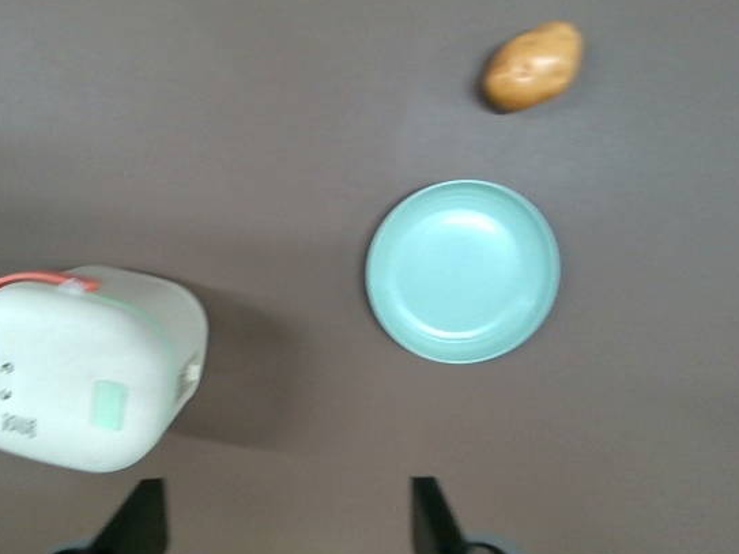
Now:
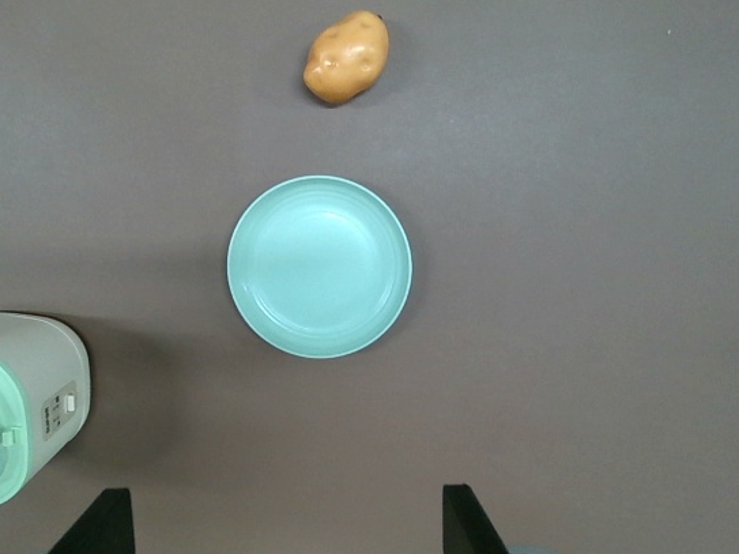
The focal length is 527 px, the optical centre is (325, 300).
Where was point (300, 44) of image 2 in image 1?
[480, 45]
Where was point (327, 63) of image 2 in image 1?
[518, 70]
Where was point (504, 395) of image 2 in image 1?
[617, 425]
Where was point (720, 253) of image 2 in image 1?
out of view
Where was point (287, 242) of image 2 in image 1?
[431, 243]
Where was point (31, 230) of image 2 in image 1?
[171, 193]
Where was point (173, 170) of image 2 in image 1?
[327, 154]
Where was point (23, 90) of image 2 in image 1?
[189, 51]
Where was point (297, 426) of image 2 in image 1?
[402, 426]
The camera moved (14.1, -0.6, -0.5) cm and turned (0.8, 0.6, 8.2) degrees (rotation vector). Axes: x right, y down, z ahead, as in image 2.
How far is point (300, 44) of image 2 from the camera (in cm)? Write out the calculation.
Match in image 1: (480, 45)
Lens distortion: small
Corrected for the turn = (480, 45) rotated by (-0.8, -0.6, -8.2) degrees = (436, 36)
Disparity in x = 436 - 300 = 136 px
Pixels from centre = 436 - 325 = 111 px
Depth = (focal length * move right - pixels from centre * move ahead) / disparity = (527 * 14.1 - 111 * (-0.5)) / 136 = (7430.7 - (-55.5)) / 136 = 7486.2 / 136 = 55.0 cm
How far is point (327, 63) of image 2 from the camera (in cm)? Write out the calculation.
Match in image 1: (518, 70)
Lens distortion: small
Corrected for the turn = (518, 70) rotated by (-0.8, -0.6, -8.2) degrees = (477, 55)
Disparity in x = 477 - 327 = 150 px
Pixels from centre = 477 - 325 = 152 px
Depth = (focal length * move right - pixels from centre * move ahead) / disparity = (527 * 14.1 - 152 * (-0.5)) / 150 = (7430.7 - (-76)) / 150 = 7506.7 / 150 = 50.0 cm
